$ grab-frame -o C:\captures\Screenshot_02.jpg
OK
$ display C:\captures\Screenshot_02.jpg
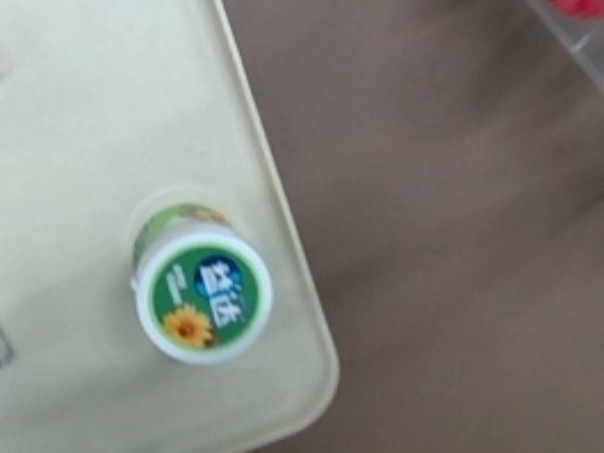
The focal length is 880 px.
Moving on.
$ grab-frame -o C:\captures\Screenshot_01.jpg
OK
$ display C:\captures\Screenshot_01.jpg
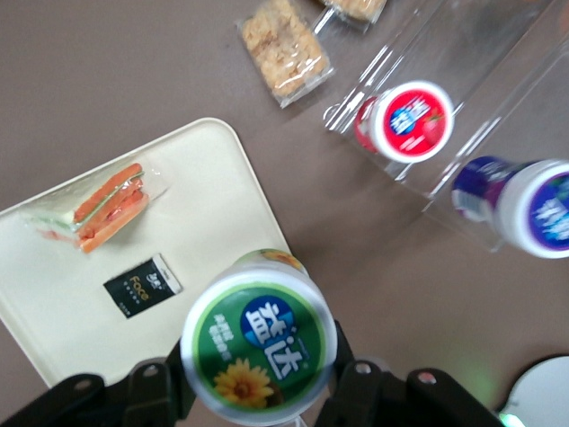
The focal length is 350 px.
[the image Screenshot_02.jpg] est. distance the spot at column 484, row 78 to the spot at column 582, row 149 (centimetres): 7
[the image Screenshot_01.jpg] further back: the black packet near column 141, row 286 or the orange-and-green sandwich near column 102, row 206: black packet
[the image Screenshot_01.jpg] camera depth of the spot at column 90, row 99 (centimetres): 40
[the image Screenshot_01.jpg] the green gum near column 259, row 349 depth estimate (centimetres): 12
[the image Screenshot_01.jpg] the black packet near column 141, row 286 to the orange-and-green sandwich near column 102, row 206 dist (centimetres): 12
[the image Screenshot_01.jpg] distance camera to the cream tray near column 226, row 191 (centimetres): 42
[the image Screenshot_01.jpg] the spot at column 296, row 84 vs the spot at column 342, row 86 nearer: spot at column 296, row 84
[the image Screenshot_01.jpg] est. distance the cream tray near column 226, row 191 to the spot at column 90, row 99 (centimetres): 19
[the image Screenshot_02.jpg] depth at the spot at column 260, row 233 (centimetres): 43
